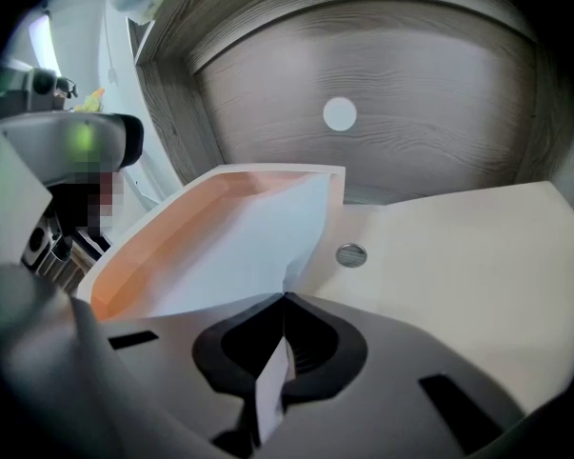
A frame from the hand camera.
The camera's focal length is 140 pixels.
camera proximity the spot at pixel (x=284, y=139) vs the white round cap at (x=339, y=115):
white round cap at (x=339, y=115)
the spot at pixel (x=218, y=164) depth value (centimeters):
35.3
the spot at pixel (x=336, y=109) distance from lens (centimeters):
16.6
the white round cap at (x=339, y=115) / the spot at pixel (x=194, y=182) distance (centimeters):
24.7
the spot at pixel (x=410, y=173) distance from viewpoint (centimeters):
17.1
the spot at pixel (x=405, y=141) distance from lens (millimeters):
148
